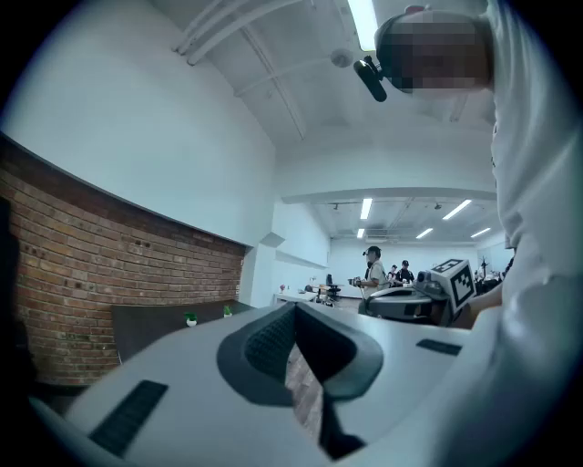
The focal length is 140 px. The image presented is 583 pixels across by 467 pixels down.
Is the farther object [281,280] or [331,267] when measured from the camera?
[331,267]

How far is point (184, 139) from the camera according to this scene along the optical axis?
781 millimetres

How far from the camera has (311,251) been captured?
3.660 m

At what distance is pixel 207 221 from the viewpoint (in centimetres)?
105.2

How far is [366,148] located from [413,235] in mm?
5341

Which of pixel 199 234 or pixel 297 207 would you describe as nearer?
pixel 199 234

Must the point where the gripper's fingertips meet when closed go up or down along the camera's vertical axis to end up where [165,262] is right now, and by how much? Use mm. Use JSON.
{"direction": "down", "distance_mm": 164}

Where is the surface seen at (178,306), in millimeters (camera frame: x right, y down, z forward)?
(-904, 584, 835)

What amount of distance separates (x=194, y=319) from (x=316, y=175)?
1.859 meters

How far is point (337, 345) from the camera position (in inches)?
2.42

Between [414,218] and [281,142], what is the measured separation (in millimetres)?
5024

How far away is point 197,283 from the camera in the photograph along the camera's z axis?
106.0 cm

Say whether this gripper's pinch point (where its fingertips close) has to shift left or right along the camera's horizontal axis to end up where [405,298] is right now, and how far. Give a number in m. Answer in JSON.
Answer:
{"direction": "right", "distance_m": 0.176}

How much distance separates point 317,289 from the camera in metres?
4.109

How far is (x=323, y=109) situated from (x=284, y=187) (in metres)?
1.279

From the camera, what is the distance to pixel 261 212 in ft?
5.568

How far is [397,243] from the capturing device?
508.0 centimetres

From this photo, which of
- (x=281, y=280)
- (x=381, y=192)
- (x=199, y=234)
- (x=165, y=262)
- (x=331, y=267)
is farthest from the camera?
(x=331, y=267)

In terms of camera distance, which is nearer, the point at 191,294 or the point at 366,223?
the point at 191,294

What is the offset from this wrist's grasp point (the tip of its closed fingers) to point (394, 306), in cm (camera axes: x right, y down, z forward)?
(15.3, 5.9, 6.0)

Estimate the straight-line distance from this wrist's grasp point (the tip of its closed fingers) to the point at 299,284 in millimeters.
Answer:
3413

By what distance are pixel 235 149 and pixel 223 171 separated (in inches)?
13.40

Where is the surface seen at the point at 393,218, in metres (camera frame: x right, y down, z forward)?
(3.571, -0.540, 4.201)

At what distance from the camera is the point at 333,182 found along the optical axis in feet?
5.089

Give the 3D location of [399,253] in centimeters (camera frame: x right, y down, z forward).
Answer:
(456.8, 82.2, 494.3)

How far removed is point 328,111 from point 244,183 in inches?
62.09

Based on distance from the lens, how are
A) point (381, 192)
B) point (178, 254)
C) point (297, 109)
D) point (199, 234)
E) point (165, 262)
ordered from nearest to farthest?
1. point (165, 262)
2. point (178, 254)
3. point (199, 234)
4. point (381, 192)
5. point (297, 109)
